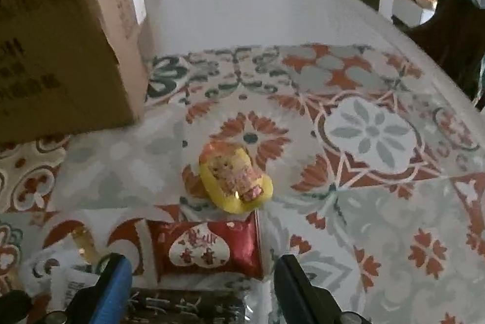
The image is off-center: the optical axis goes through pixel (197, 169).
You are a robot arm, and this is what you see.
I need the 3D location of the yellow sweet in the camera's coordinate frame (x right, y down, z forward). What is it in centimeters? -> (1.6, 0.1, 15.6)
